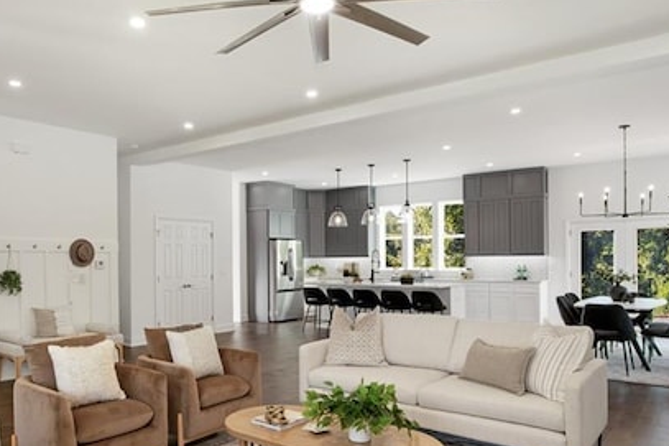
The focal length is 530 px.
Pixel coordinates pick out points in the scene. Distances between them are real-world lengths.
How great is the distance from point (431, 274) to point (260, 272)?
11.8 feet

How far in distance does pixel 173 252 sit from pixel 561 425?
6989 mm

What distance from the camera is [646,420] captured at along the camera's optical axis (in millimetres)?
4727

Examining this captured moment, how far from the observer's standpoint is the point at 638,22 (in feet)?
13.5

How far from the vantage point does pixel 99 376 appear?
3.36m

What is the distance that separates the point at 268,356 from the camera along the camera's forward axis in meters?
7.41

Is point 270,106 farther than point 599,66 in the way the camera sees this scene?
Yes

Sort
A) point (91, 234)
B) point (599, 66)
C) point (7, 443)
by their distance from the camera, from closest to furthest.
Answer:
point (7, 443)
point (599, 66)
point (91, 234)

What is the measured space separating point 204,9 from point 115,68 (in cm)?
246

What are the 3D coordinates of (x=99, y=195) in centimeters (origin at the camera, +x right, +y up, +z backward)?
(-323, 38, -710)

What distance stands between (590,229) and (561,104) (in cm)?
460

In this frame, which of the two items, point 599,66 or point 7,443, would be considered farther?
point 599,66

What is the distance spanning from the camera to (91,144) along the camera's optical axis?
23.0ft

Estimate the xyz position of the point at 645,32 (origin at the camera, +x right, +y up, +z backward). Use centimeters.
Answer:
(227, 139, -431)

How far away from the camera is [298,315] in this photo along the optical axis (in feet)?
38.2

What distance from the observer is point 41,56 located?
170 inches

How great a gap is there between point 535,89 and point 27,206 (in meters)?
5.79

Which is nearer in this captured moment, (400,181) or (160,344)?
(160,344)

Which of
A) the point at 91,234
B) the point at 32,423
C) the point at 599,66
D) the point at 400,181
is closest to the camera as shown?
the point at 32,423

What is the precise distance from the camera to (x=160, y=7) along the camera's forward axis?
359 centimetres

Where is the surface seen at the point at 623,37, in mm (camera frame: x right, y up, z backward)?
(2153, 1379, -4377)

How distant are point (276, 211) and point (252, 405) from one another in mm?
7457

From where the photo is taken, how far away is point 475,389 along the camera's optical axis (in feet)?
12.6
